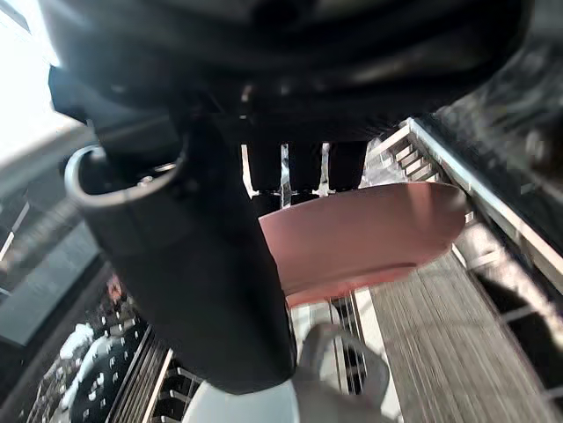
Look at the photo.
In terms of distance to the camera, which is greater: the surface at 297,245 or the surface at 186,335?
Answer: The surface at 297,245.
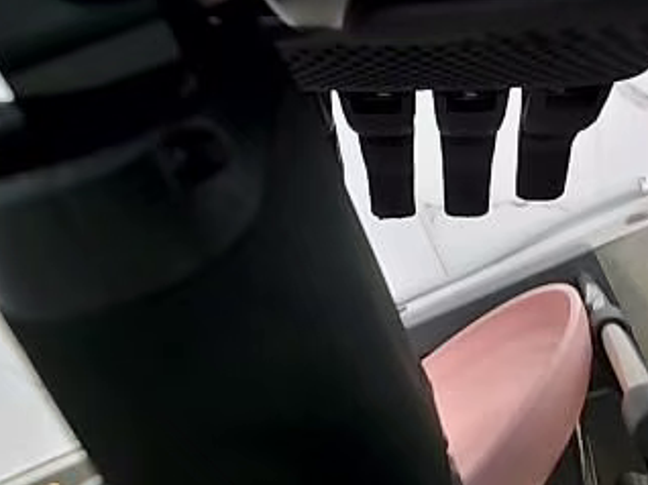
In terms of distance to the camera, which is greater: the surface at 396,64 or the surface at 604,96?
Answer: The surface at 604,96.
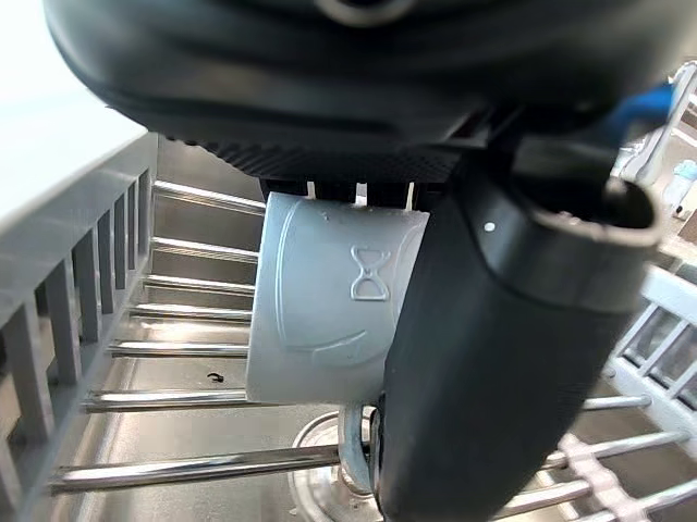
In terms of distance to the camera, which is greater: the surface at 314,399 or the surface at 172,60?
Answer: The surface at 314,399.
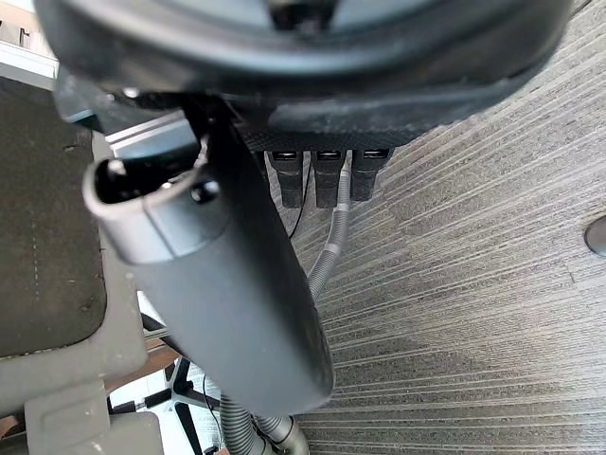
In terms of distance to the camera, which is greater: the surface at 228,394 or the surface at 579,261?
Answer: The surface at 579,261.
